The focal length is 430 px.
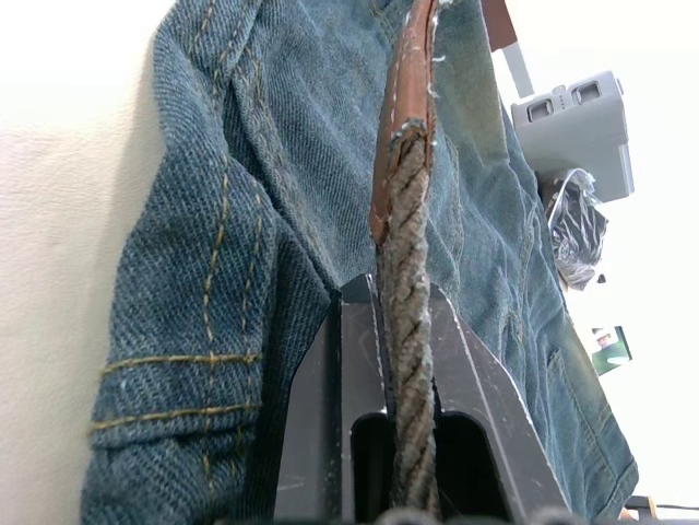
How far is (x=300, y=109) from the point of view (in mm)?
122

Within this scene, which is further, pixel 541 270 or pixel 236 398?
pixel 541 270

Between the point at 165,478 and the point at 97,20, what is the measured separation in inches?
3.30

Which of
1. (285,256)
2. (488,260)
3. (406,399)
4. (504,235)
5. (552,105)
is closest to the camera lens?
(406,399)

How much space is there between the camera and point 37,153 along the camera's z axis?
0.226 ft

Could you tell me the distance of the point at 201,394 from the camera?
0.07 m

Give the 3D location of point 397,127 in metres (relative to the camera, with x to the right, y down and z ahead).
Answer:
(0.007, -0.020, 0.063)

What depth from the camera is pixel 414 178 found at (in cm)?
6.2

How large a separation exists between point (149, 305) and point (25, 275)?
1.8 centimetres

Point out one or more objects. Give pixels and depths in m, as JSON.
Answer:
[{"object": "belt", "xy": [406, 219], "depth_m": 0.061}]

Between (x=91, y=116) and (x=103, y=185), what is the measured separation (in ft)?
0.04

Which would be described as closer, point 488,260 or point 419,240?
point 419,240

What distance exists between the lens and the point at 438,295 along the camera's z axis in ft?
0.26

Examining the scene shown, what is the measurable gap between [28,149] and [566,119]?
22.77 inches

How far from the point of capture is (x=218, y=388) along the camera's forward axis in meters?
0.07

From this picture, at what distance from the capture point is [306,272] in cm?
8.9

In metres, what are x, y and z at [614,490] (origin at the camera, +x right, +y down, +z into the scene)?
(0.214, 0.184, 0.340)

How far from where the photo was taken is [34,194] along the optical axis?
67 mm
